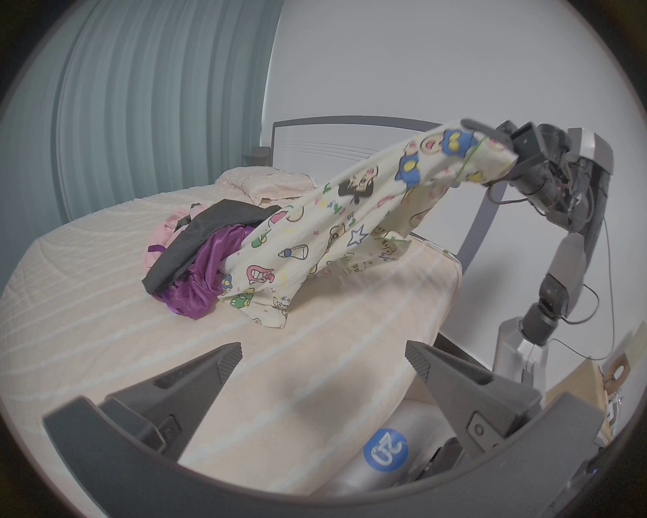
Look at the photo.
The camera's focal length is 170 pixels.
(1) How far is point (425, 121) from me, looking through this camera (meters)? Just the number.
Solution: 0.482
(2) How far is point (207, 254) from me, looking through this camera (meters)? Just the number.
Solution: 0.273
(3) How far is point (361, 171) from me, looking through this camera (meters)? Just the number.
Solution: 0.184
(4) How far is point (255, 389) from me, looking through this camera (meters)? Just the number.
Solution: 0.191
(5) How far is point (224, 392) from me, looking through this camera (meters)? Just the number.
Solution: 0.177
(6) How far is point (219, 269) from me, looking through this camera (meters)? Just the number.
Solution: 0.292
